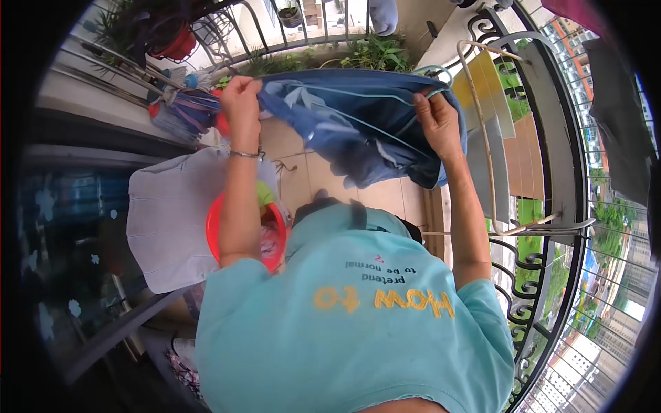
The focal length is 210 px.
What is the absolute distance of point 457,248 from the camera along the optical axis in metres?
0.33

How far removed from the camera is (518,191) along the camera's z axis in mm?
386

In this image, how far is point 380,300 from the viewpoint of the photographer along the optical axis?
0.20 metres

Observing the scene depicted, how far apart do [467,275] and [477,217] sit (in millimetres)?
106

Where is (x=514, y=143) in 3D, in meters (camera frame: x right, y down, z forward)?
(0.428, -0.171, 0.372)

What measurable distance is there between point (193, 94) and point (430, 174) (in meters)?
1.01

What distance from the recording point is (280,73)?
1.006 feet

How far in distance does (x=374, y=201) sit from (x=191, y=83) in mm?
1370

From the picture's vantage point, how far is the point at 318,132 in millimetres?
354

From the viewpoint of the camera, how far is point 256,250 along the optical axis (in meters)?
0.35

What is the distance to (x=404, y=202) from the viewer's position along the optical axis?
1452 mm

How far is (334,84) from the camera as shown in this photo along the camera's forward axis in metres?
0.32

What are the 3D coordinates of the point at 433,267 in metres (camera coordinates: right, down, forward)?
(0.129, 0.076, 0.270)

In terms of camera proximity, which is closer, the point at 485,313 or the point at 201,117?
the point at 485,313

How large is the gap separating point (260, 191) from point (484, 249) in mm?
640

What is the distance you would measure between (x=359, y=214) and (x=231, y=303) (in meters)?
0.29

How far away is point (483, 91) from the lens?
0.37m

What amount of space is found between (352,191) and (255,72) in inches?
40.39

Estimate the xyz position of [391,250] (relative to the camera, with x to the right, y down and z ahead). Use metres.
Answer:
(0.076, 0.057, 0.313)
